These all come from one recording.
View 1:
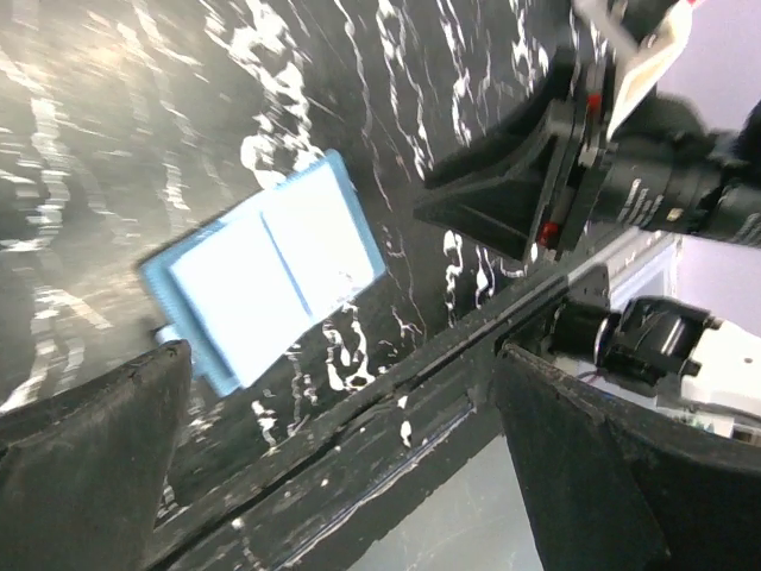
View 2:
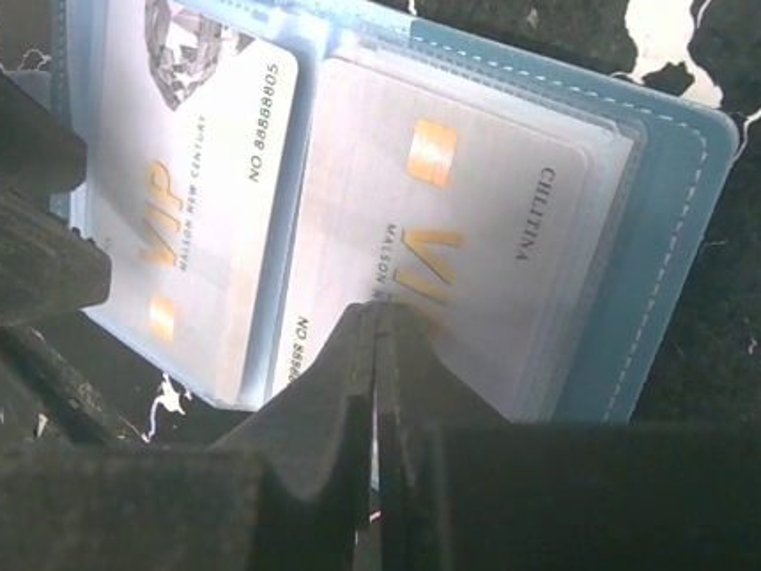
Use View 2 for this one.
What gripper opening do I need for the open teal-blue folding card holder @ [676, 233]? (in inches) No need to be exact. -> 3
